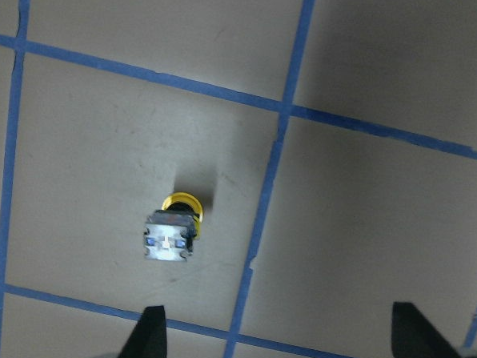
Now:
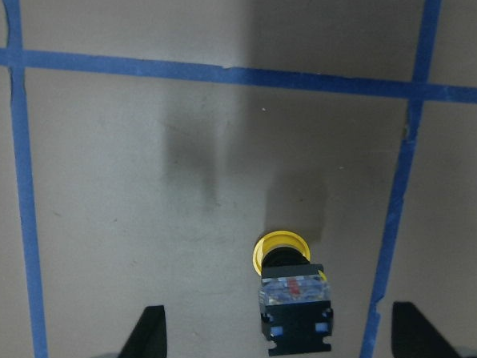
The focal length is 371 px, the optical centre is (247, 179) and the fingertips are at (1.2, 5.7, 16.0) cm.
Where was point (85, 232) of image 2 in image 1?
[47, 172]
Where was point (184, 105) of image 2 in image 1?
[126, 93]
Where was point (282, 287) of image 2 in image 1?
[162, 217]
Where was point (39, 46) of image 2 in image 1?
[37, 39]
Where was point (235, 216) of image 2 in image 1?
[153, 177]
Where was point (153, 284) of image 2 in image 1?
[89, 219]
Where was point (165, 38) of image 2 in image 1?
[120, 46]
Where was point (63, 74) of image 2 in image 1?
[50, 60]
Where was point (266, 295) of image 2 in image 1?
[151, 221]
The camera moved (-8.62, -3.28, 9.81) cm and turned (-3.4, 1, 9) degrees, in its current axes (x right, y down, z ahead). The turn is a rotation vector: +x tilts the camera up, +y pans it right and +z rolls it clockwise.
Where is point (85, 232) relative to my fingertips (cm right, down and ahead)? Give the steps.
Match in image 1: (47, 172)
Lens distortion: small
Without the rotation = (47, 172) rotated by (3.4, -1, -9) degrees = (38, 182)
Parallax in y = 182 - 232 = -50 px
Pixels from centre = 182 - 179 = 3 px
Depth = (focal length * move down - pixels from centre * move ahead) / parallax = (371 * (-3.28) - 3 * 9.81) / (-50) = (-1216.88 - 29.43) / (-50) = -1246.31 / (-50) = 24.9 cm
Right of the camera = (x - centre x) * depth / focal length = (85 - 247) * 24.9 / 371 = -10.9 cm
Down from the camera = (y - centre y) * depth / focal length = (232 - 179) * 24.9 / 371 = 3.6 cm
From the fingertips = (right, down, depth) - fingertips = (-10.9, 3.6, 24.9) - (1.2, 5.7, 16.0) = (-12.1, -2.1, 8.9) cm
Between the fingers? no
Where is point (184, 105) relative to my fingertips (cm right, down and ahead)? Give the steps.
Match in image 1: (126, 93)
Lens distortion: small
Without the rotation = (126, 93) rotated by (3.4, -1, -9) degrees = (103, 90)
Parallax in x = 103 - 184 = -81 px
Pixels from centre = 103 - 247 = -144 px
Depth = (focal length * move right - pixels from centre * move ahead) / parallax = (371 * (-8.62) - (-144) * 9.81) / (-81) = (-3198.02 - (-1412.64)) / (-81) = -1785.38 / (-81) = 22.0 cm
Right of the camera = (x - centre x) * depth / focal length = (184 - 247) * 22.0 / 371 = -3.7 cm
Down from the camera = (y - centre y) * depth / focal length = (105 - 179) * 22.0 / 371 = -4.4 cm
From the fingertips = (right, down, depth) - fingertips = (-3.7, -4.4, 22.0) - (1.2, 5.7, 16.0) = (-4.9, -10.1, 6.0) cm
Between the fingers? no
